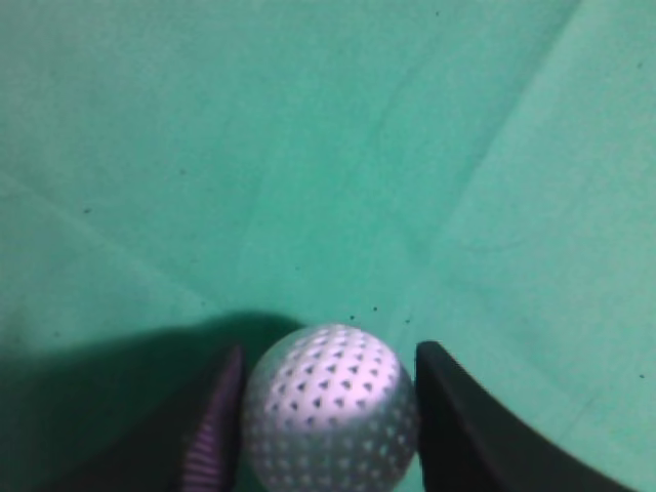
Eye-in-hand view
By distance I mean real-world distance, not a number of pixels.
distance the point at (388,413) to the point at (202,91):
4 inches
the point at (464,158) farther than the point at (388,413) by:
2 inches
range to the point at (52,390):
6 inches
